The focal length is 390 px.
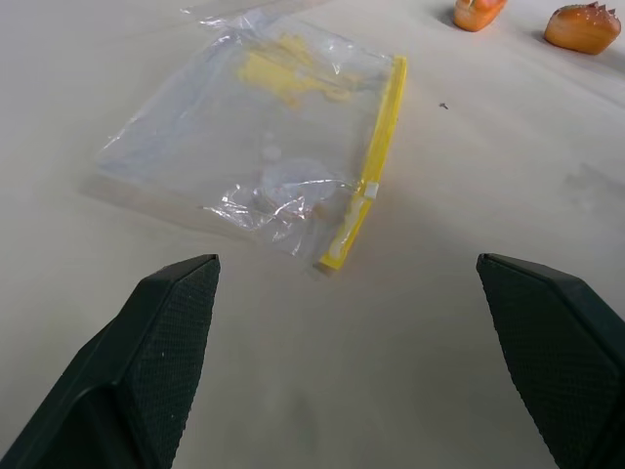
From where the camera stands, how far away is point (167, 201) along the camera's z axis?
0.190 metres

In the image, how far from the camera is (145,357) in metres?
0.060

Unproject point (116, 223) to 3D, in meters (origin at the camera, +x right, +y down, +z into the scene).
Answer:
(-0.092, -0.007, 0.179)

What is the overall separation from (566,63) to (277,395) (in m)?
0.473

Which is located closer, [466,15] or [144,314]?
[144,314]

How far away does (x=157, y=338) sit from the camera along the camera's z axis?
64 millimetres

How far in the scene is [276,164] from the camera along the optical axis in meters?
0.220

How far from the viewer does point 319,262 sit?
0.185 m

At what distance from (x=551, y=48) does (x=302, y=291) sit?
451 mm

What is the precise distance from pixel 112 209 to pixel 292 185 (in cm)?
9.1

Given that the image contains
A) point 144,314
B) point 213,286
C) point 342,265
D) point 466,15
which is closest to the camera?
point 144,314

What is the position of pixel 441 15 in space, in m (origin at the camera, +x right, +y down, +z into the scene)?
(0.150, -0.258, 0.434)

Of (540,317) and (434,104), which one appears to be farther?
(434,104)

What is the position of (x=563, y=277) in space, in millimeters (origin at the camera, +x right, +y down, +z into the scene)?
(50, 8, 74)

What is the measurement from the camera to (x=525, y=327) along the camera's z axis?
0.262ft

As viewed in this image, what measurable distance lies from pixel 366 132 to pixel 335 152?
36 millimetres

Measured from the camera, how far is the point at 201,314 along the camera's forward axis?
0.088 metres

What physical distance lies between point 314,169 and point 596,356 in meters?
0.179

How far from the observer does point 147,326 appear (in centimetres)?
6.3

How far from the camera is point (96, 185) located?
0.189 meters

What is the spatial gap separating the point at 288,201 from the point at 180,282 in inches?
5.22

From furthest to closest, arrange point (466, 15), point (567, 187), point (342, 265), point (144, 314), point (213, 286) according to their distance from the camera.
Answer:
point (466, 15) > point (567, 187) > point (342, 265) > point (213, 286) > point (144, 314)
